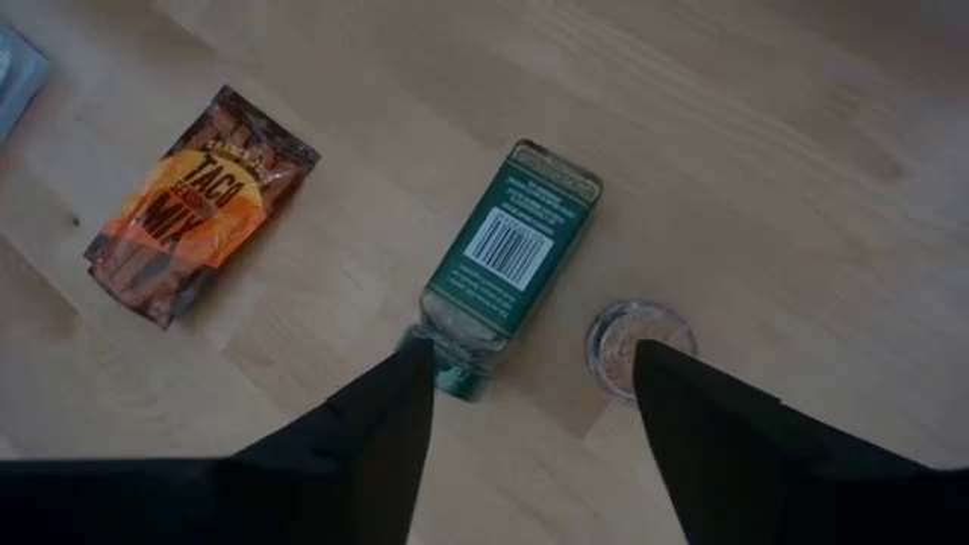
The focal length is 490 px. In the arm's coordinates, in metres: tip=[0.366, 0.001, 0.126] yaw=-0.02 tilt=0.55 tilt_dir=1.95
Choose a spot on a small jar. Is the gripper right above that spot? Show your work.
Small jar: pixel (618, 336)
Going straight down, the gripper lands at: (573, 352)
Error right in the image ≈ 0.021 m
Error up in the image ≈ 0.007 m
Image right, in the arm's axes = (cos(yaw), sin(yaw)) = (cos(-0.02), sin(-0.02)) = (1.000, -0.020)
Image up, in the arm's axes = (-sin(yaw), cos(yaw)) = (0.020, 1.000)
Move = error right × image right + error up × image up = 0.021 × (1.000, -0.020) + 0.007 × (0.020, 1.000) = (0.021, 0.007) m
Target = tip + move = (0.366, 0.001) + (0.021, 0.007) = (0.387, 0.008) m
Distance to move = √(0.021² + 0.007²) = 0.022 m
Lined up (within 0.02 m)? 0.022 ≥ 0.02, so no
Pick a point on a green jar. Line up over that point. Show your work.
Green jar: pixel (507, 265)
Going straight down, the gripper lands at: (573, 352)
Error right in the image ≈ -0.022 m
Error up in the image ≈ 0.035 m
Image right, in the arm's axes = (cos(yaw), sin(yaw)) = (cos(-0.02), sin(-0.02)) = (1.000, -0.020)
Image up, in the arm's axes = (-sin(yaw), cos(yaw)) = (0.020, 1.000)
Move = error right × image right + error up × image up = -0.022 × (1.000, -0.020) + 0.035 × (0.020, 1.000) = (-0.021, 0.035) m
Target = tip + move = (0.366, 0.001) + (-0.021, 0.035) = (0.345, 0.036) m
Distance to move = √((-0.021)² + 0.035²) = 0.041 m
Lined up to begin with (within 0.02 m)? 0.041 ≥ 0.02, so no
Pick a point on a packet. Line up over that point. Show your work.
Packet: pixel (193, 200)
Going straight down, the gripper lands at: (573, 352)
Error right in the image ≈ -0.200 m
Error up in the image ≈ 0.080 m
Image right, in the arm's axes = (cos(yaw), sin(yaw)) = (cos(-0.02), sin(-0.02)) = (1.000, -0.020)
Image up, in the arm's axes = (-sin(yaw), cos(yaw)) = (0.020, 1.000)
Move = error right × image right + error up × image up = -0.200 × (1.000, -0.020) + 0.080 × (0.020, 1.000) = (-0.198, 0.084) m
Target = tip + move = (0.366, 0.001) + (-0.198, 0.084) = (0.168, 0.085) m
Distance to move = √((-0.198)² + 0.084²) = 0.215 m
Lined up to begin with (within 0.02 m)? 0.215 ≥ 0.02, so no
